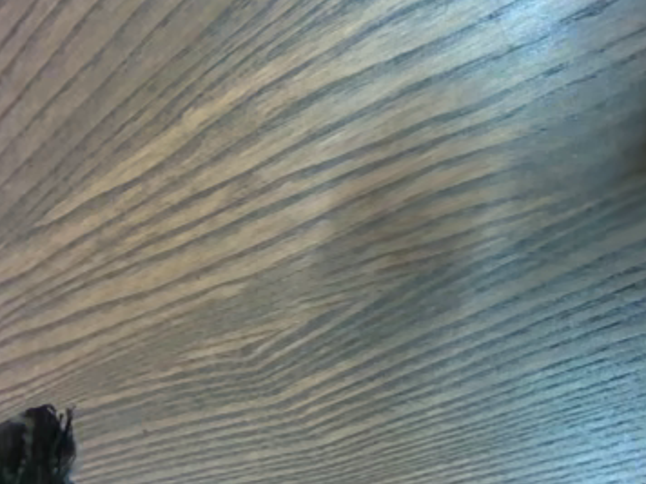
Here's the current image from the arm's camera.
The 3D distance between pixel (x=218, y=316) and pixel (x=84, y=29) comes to 10.0 centimetres.
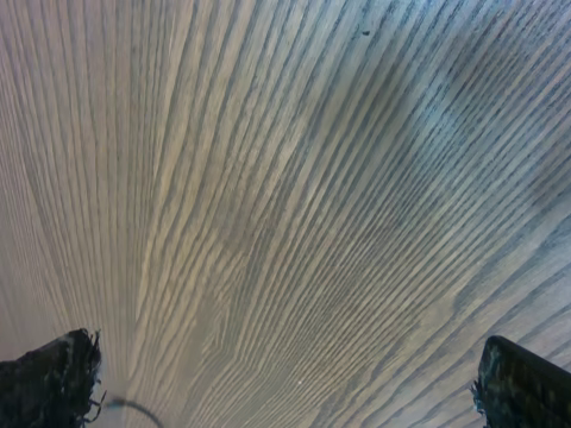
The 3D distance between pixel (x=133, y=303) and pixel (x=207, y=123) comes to 20.9 centimetres.
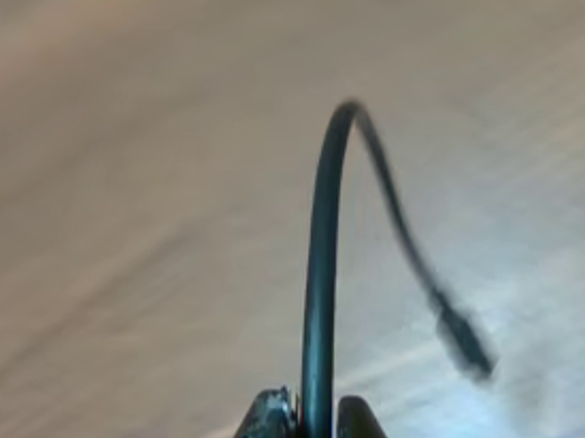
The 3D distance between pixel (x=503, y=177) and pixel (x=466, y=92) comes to 5.5 centimetres.
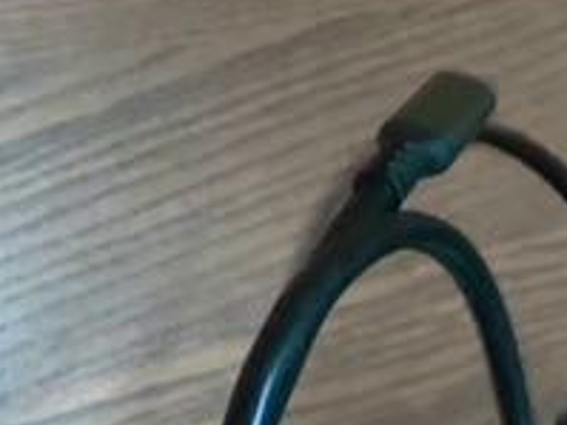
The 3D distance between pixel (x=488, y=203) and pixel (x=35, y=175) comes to 21.3 centimetres.
